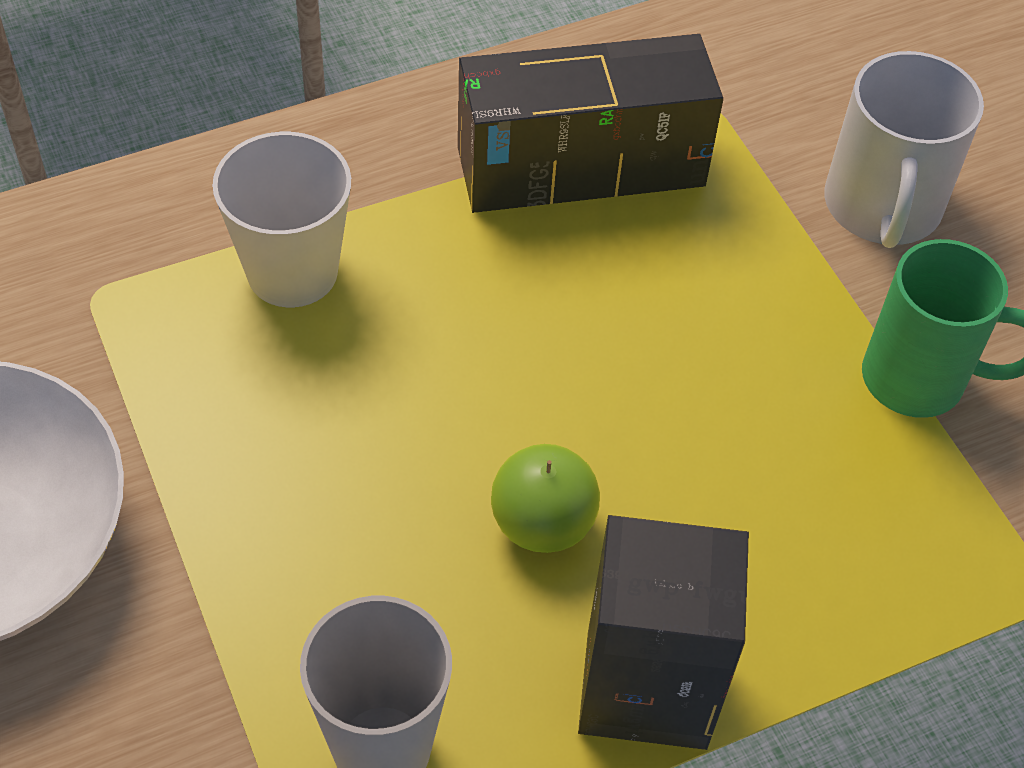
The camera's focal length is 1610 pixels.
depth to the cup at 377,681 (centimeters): 87.7
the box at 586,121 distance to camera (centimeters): 106.1
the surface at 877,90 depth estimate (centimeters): 110.5
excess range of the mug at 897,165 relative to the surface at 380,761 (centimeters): 24.0
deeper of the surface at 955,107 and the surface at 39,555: surface at 955,107
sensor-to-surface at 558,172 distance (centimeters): 109.7
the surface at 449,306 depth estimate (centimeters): 106.8
